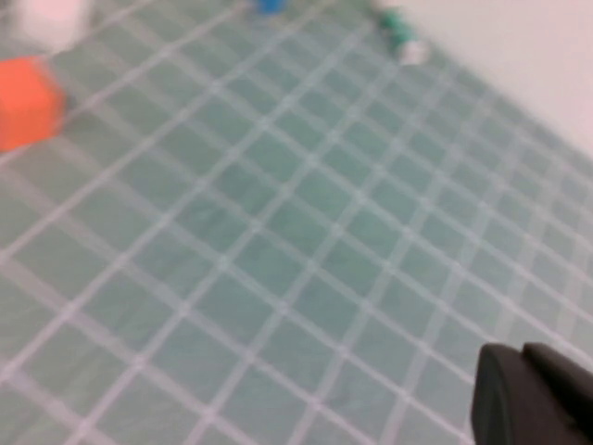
measured depth of pixel (x=43, y=386) = 11.1 in
spatial distance pixel (x=374, y=146) to pixel (x=132, y=426) = 11.7 in
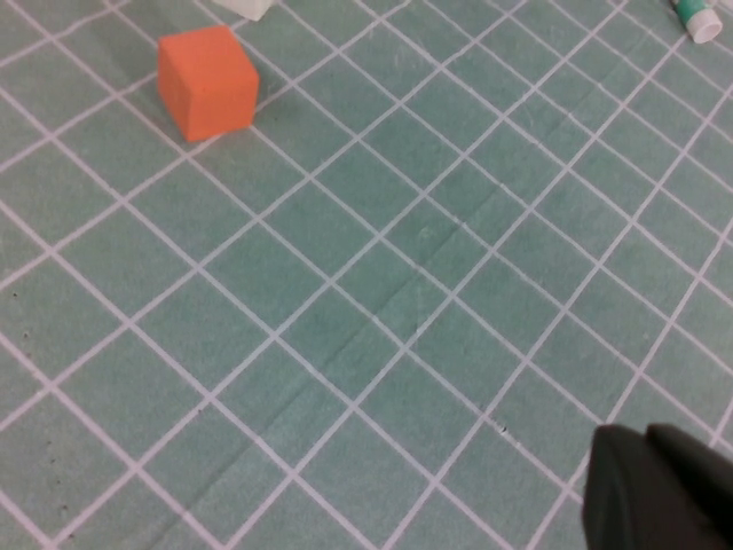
measured depth of pixel (x=100, y=312) = 11.9 in
spatial distance pixel (x=146, y=249) to pixel (x=314, y=175) = 3.8 in
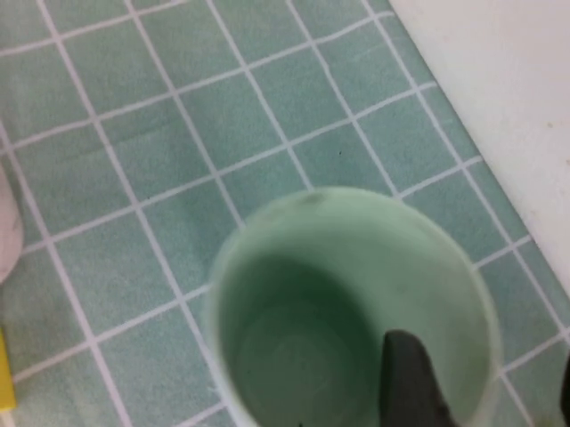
measured depth of pixel (x=314, y=100) = 11.3 in
spatial distance pixel (x=206, y=138) to pixel (x=314, y=100) = 2.5 in
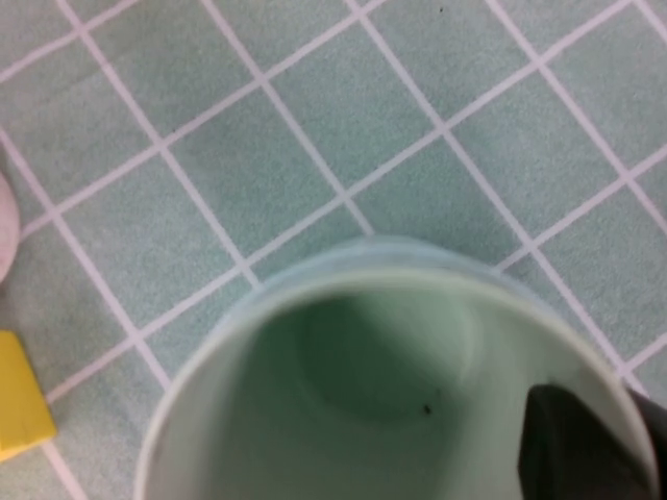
measured depth of pixel (x=54, y=380) = 7.8 in
spatial distance pixel (x=368, y=321) to pixel (x=179, y=194) = 2.9 in
